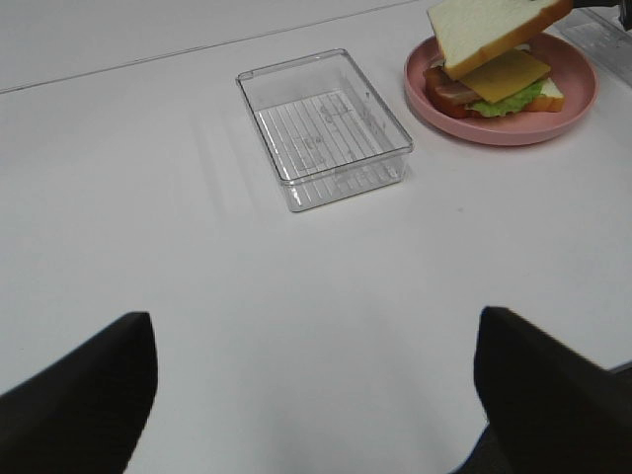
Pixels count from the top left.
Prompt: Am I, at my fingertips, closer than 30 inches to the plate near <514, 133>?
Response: yes

